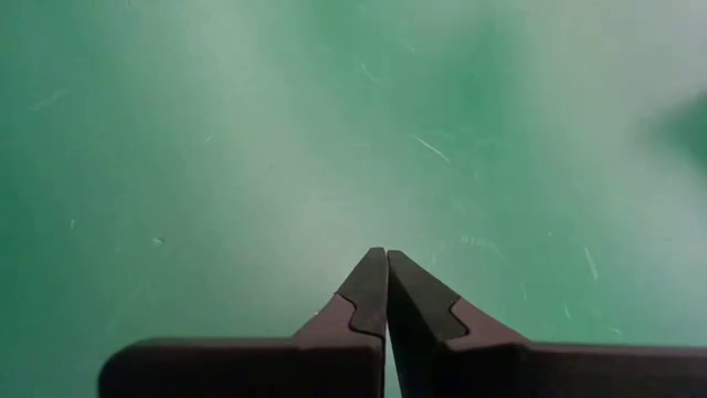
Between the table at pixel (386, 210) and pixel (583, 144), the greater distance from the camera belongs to pixel (583, 144).
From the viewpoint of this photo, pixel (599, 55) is 25 centimetres away.
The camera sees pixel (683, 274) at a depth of 19 centimetres.
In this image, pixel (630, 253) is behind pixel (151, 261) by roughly 4 centimetres.
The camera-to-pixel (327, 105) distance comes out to 20 centimetres.
